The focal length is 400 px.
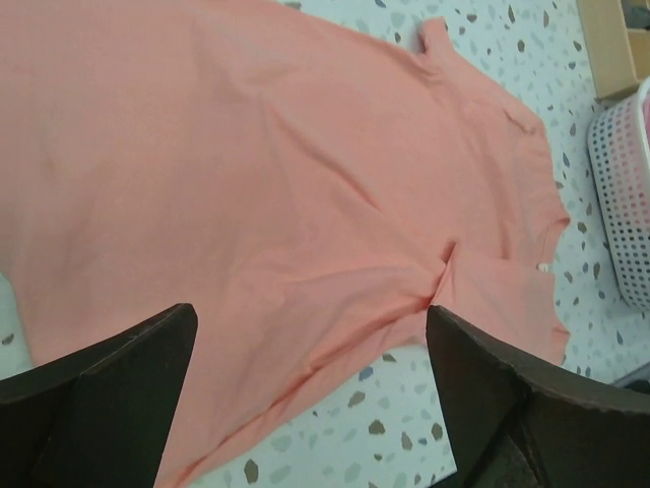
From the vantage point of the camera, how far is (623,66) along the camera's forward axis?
1.885 feet

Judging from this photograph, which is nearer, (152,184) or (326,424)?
(152,184)

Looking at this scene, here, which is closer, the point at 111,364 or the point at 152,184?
the point at 111,364

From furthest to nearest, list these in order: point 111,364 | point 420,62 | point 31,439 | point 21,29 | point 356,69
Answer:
1. point 420,62
2. point 356,69
3. point 21,29
4. point 111,364
5. point 31,439

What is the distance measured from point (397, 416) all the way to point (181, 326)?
335 mm

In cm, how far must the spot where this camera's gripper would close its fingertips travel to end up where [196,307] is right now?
21.5

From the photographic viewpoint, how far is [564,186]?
0.558 m

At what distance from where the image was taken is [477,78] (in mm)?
503

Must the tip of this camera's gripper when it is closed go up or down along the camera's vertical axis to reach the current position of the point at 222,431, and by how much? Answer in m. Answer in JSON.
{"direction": "down", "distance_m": 0.131}

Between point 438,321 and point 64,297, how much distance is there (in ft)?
0.941

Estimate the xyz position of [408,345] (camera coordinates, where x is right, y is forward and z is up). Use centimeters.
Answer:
(8.2, 42.2, -10.4)

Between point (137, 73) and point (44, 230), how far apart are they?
14.8 centimetres

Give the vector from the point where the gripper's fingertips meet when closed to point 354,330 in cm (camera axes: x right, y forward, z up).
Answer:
(3.2, 24.7, -5.9)

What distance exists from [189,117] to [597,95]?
615mm

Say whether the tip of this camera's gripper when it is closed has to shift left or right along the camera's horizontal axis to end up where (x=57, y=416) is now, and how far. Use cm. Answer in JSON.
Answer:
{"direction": "left", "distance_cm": 4.2}

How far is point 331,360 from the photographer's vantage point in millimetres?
378

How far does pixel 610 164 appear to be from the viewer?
1.804ft

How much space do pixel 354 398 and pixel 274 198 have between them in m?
0.209

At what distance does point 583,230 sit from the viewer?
0.567 m

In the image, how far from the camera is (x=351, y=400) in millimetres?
388

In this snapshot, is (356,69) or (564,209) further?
(564,209)

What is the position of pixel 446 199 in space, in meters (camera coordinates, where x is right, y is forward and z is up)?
(0.134, 0.462, 0.055)

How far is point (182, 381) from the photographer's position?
13.5 cm

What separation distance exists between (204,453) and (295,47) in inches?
15.17

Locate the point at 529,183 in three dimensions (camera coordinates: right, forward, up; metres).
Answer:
(0.265, 0.526, 0.085)

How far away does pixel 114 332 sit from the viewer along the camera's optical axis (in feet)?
1.004

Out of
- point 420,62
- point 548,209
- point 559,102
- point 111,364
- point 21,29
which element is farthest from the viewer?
point 559,102
